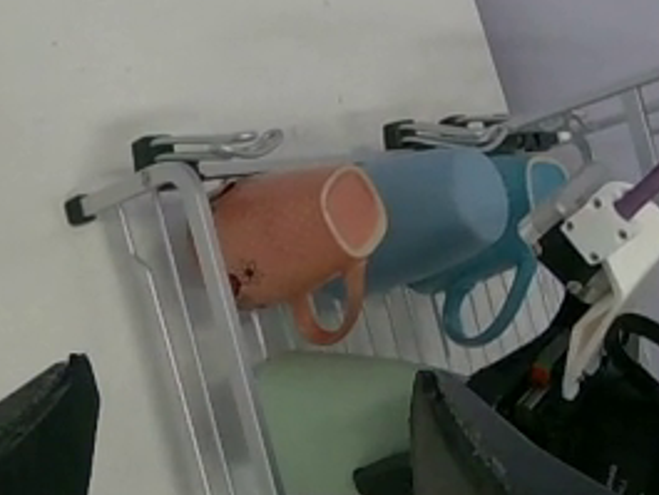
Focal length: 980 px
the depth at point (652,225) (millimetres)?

In camera coordinates, point (652,225) has a depth of 366 millimetres.

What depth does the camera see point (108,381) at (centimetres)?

From the lens, point (108,381) is about 50.6 centimetres away.

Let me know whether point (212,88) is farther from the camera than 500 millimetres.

Yes.

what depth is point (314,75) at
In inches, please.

In camera coordinates, point (314,75) has a depth of 27.1 inches.

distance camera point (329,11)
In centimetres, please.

Point (329,11) appears at a camera distance of 71.8 centimetres.

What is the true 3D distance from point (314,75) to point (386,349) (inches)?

distance from point (314,75) to point (386,349) is roughly 7.8 inches

